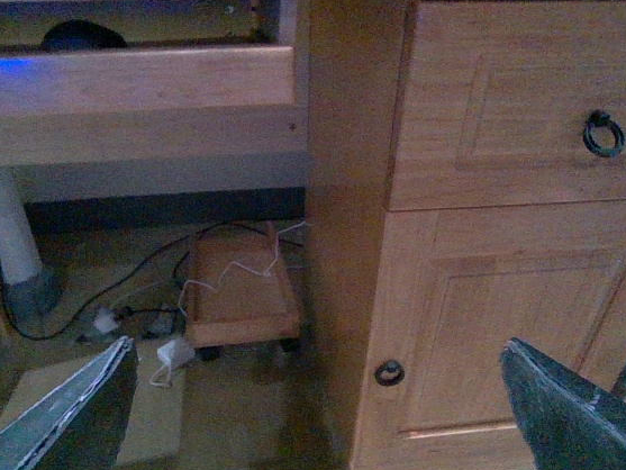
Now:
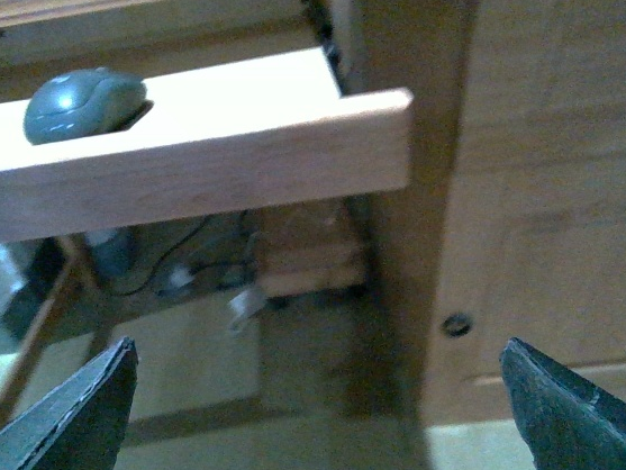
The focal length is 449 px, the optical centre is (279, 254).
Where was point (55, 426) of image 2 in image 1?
on the gripper
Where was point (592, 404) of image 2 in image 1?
on the gripper
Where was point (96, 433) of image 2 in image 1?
on the gripper
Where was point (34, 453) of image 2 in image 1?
on the gripper
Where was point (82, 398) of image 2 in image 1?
on the gripper
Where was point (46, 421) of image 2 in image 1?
on the gripper
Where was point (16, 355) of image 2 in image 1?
out of view
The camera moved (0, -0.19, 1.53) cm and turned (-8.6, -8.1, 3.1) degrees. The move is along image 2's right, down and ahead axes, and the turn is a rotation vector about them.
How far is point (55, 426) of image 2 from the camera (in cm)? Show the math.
Same point in image 1: it moves with the camera, so can't triangulate
Estimated depth ≈ 7.1 cm
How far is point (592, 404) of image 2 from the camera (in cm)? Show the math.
Same point in image 1: it moves with the camera, so can't triangulate
Estimated depth ≈ 7.7 cm
